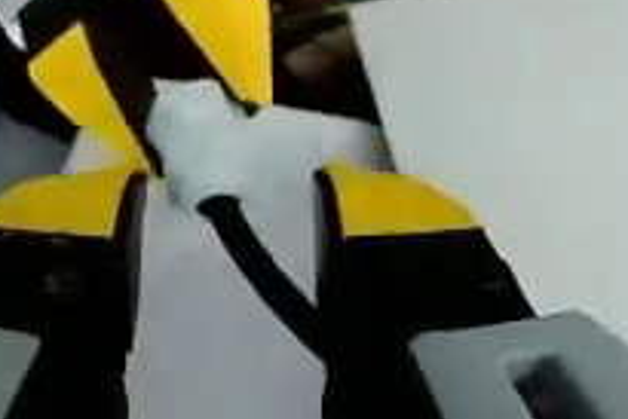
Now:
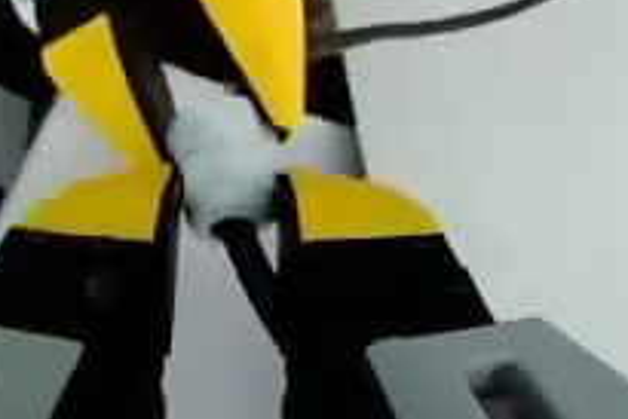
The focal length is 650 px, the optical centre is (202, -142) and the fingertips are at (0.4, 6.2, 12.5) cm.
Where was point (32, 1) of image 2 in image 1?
[18, 23]
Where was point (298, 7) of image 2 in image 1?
out of view
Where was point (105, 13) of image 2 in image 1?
[80, 22]
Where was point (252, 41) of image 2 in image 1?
[216, 29]
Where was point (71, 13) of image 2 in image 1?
[51, 28]
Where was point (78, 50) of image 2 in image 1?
[58, 60]
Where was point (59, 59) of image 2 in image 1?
[43, 71]
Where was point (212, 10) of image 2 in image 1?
[174, 4]
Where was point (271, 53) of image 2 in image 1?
[235, 38]
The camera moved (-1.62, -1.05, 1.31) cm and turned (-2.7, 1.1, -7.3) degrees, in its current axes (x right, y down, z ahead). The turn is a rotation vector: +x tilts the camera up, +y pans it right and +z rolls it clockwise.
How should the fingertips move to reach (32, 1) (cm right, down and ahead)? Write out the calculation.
Same point in image 1: (18, 23)
Lens distortion: significant, but it mostly cancels in the depth
Without the rotation = (18, 23) rotated by (2.7, -1.1, 7.3) degrees = (-11, -34)
Parallax in x = -11 - 32 = -43 px
Pixels from centre = -11 - 202 = -213 px
Depth = (focal length × move right - pixels from centre × move ahead) / parallax = (650 × (-1.62) - (-213) × 1.31) / (-43) = (-1053 - (-279.03)) / (-43) = -773.97 / (-43) = 18.0 cm
Right of the camera ≈ -4.9 cm
Down from the camera ≈ 4.1 cm
Offset = (right, down, depth) - fingertips = (-4.9, 4.1, 18.0) - (0.4, 6.2, 12.5) = (-5.3, -2.1, 5.5) cm
Would closing now pinch that exact spot? no
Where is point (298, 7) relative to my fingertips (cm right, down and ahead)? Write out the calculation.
Same point in image 1: out of view, so can't triangulate
Estimated depth ≈ 13.7 cm
Right of the camera = (x - centre x) × depth / focal length = (298 - 202) × 13.7 / 650 = 2.0 cm
Down from the camera = (y - centre y) × depth / focal length = (7 - (-142)) × 13.7 / 650 = 3.1 cm
Offset = (right, down, depth) - fingertips = (2.0, 3.1, 13.7) - (0.4, 6.2, 12.5) = (1.6, -3.1, 1.2) cm
Would closing now pinch that exact spot? no
